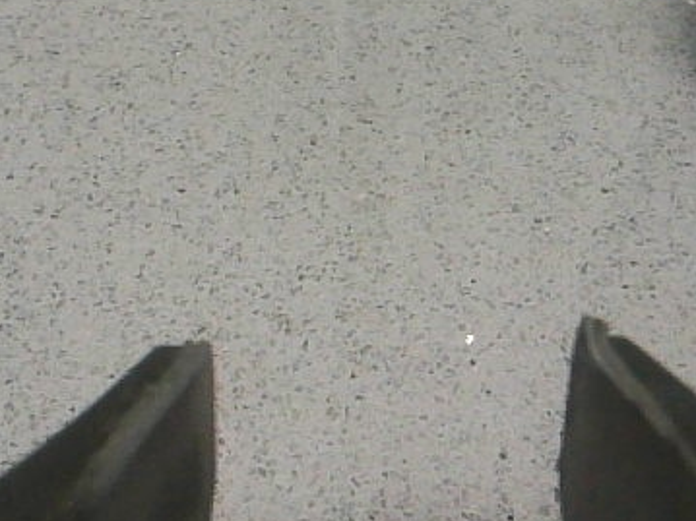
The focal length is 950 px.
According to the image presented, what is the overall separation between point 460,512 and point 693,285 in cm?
12.1

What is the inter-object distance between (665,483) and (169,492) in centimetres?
4.9

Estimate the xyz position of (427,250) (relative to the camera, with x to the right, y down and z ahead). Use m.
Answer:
(0.029, -0.004, 0.351)

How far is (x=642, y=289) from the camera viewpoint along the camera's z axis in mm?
343

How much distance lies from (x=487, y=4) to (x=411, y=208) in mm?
121

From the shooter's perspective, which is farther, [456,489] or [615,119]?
[615,119]

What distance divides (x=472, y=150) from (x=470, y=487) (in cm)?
13.7

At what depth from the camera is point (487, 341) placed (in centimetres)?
33.2

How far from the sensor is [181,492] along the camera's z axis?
103 mm

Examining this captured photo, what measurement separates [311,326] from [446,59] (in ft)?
0.467

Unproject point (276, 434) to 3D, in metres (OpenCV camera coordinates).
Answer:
(-0.023, 0.056, 0.314)

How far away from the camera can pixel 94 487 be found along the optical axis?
8.5 cm

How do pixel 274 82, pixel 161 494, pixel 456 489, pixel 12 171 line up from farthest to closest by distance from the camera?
1. pixel 274 82
2. pixel 12 171
3. pixel 456 489
4. pixel 161 494

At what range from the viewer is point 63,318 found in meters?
0.336

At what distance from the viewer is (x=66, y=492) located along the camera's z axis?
8.4 cm

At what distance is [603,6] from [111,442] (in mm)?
383

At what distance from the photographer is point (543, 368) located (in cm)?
32.6

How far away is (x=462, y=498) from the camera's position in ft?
0.993

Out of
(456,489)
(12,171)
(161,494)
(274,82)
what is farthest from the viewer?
(274,82)

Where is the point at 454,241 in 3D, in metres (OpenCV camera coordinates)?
(0.040, -0.007, 0.354)

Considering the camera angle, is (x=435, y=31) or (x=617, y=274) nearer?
(x=617, y=274)

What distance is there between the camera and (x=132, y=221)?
35.7 centimetres
